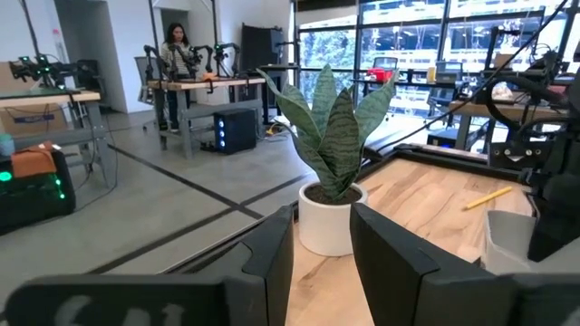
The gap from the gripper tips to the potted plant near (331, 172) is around 26.6 centimetres.
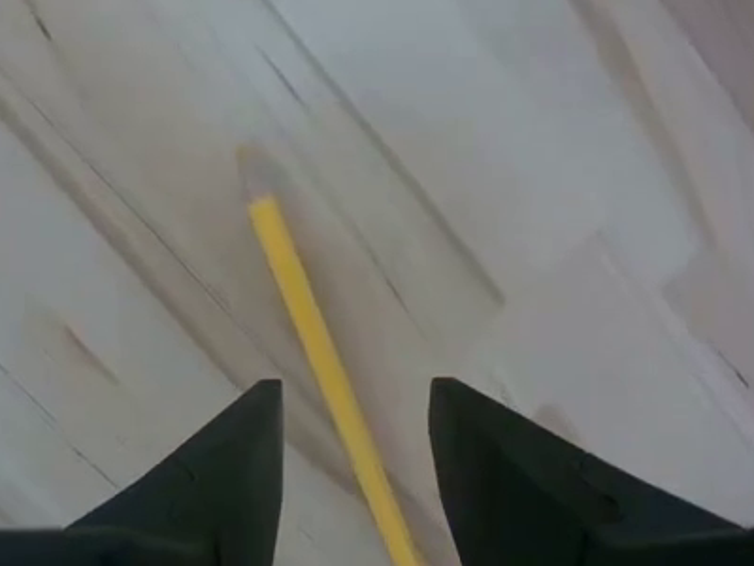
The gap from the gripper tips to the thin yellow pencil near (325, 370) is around 6.1 centimetres.
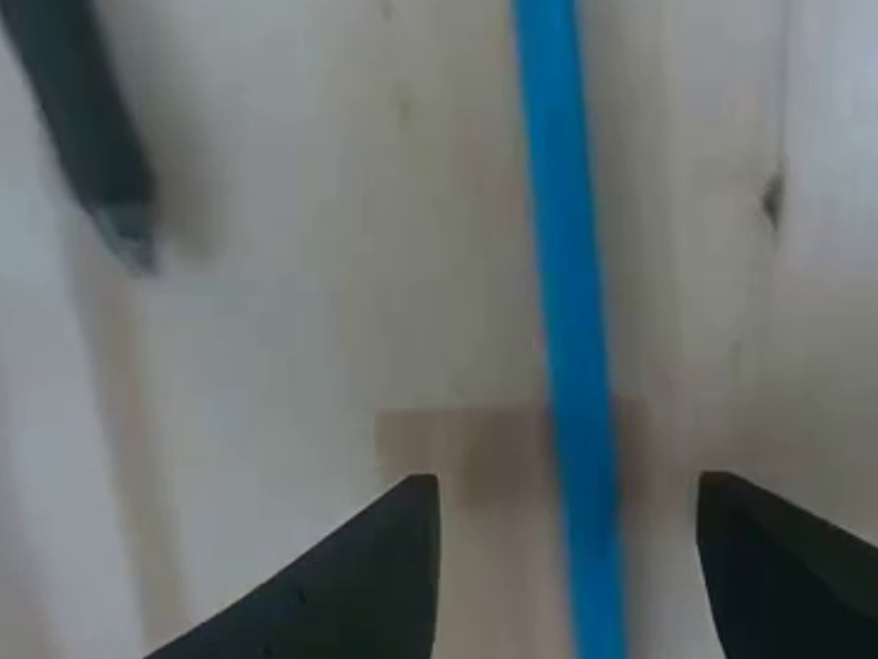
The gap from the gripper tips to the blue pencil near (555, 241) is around 3.5 centimetres.
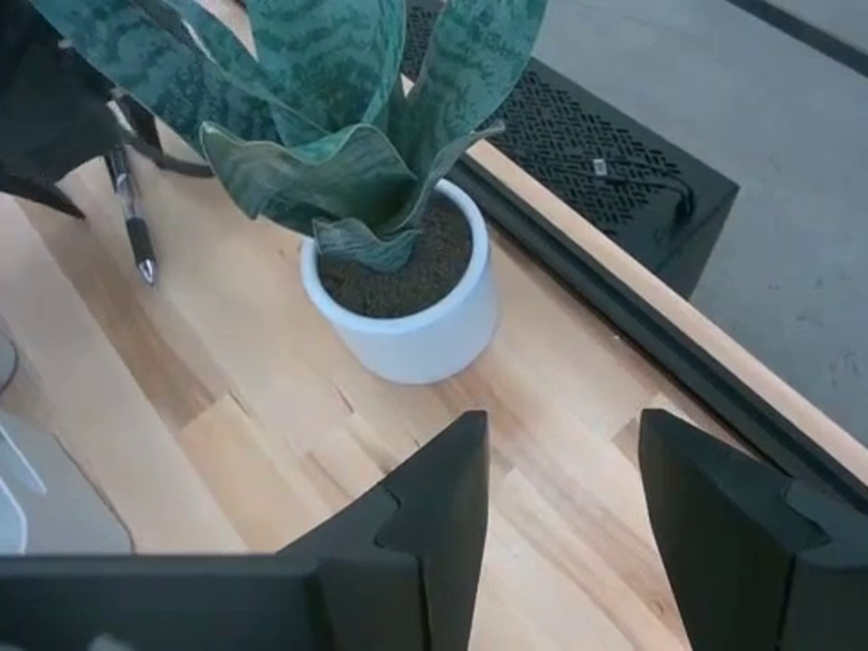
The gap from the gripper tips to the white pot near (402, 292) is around 19.5 centimetres.
